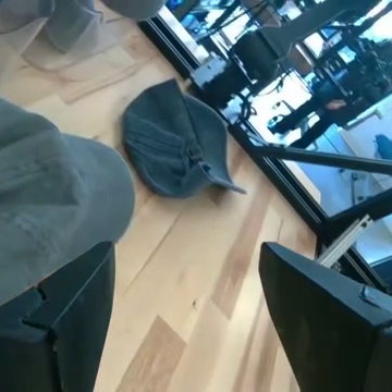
Q: whats the distance to the grey cap at (3, 207) from the gripper fingers
[mm] Roughly is fine. Return JSON.
A: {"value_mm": 212}
